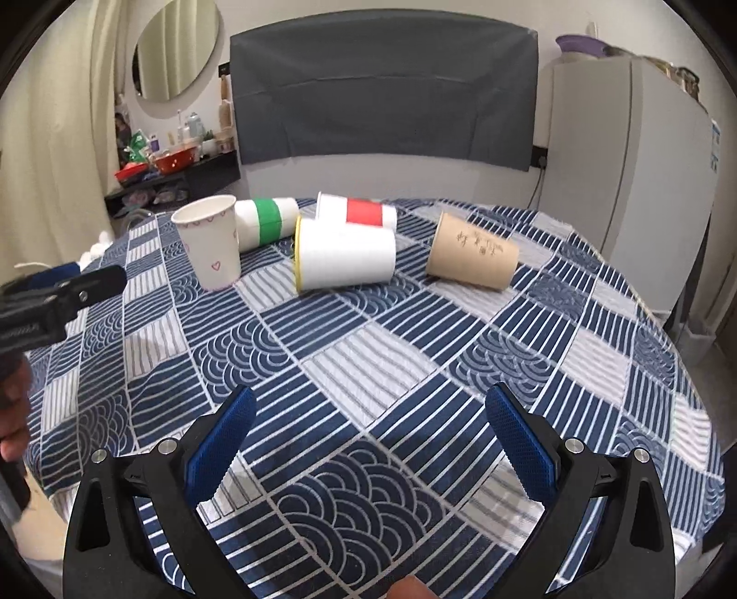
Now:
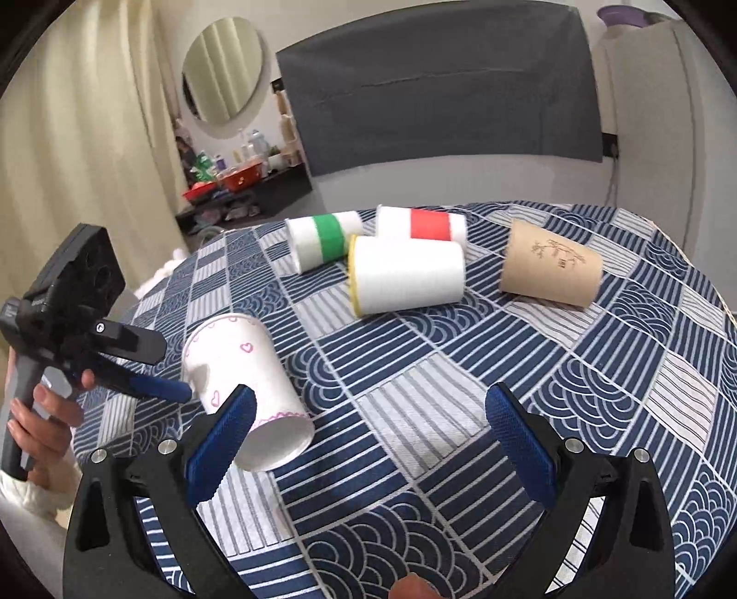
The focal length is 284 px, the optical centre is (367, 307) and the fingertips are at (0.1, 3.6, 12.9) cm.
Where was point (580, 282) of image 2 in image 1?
[498, 269]
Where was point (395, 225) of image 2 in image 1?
[334, 212]
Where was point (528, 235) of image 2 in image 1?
[453, 227]
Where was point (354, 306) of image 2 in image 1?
[295, 282]
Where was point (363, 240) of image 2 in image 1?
[307, 222]
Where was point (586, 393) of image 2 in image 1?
[506, 356]
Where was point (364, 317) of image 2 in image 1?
[302, 293]
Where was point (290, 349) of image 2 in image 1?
[233, 321]
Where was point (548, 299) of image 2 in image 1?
[469, 282]
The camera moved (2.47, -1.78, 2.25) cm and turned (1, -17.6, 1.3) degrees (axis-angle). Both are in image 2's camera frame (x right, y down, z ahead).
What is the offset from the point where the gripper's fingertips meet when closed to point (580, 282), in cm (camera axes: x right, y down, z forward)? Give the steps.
Match in image 1: (498, 269)
Lens distortion: too large to triangulate
Estimated depth: about 17.7 cm
Right of the camera: about 16.8 cm
Down from the camera: about -1.9 cm
Offset = (right, down, depth) - fingertips = (16.8, -1.9, 17.7) - (0.1, 3.6, 12.9) = (16.7, -5.5, 4.8) cm
If I closed now, would that point be between the fingertips? no
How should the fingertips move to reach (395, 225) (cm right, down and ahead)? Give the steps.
Match in image 1: (334, 212)
Lens distortion: too large to triangulate
Estimated depth: about 26.7 cm
Right of the camera: about 2.8 cm
Down from the camera: about -7.9 cm
Offset = (right, down, depth) - fingertips = (2.8, -7.9, 26.7) - (0.1, 3.6, 12.9) = (2.7, -11.5, 13.8) cm
If I closed now, would that point be between the fingertips? no
